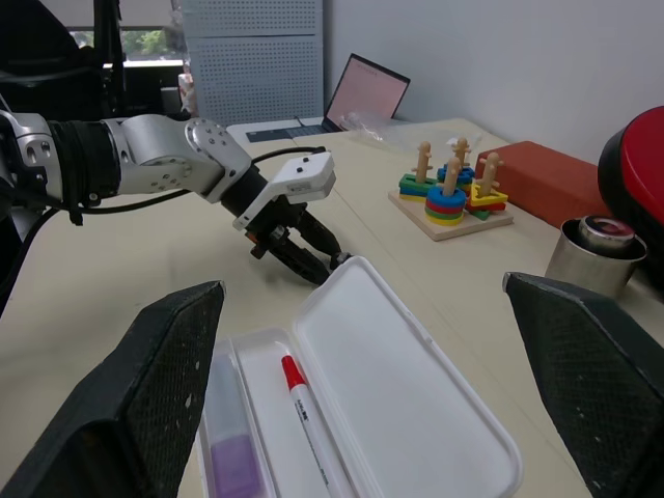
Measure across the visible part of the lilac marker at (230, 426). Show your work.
Physical span ≈ 2.9 cm
Edges: (207, 430), (248, 424)
Span in the image = sqrt((248 - 207)^2 + (430 - 424)^2) = 41 px
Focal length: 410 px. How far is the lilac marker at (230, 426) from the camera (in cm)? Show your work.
Distance = focal length * physical span / span in the image = 410 * 2.9 / 41 = 29.0 cm
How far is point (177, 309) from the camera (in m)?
0.077
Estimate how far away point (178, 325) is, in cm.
7.5
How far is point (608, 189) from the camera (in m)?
0.436
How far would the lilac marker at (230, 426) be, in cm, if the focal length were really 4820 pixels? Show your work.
Distance = focal length * physical span / span in the image = 4820 * 2.9 / 41 = 340.9 cm
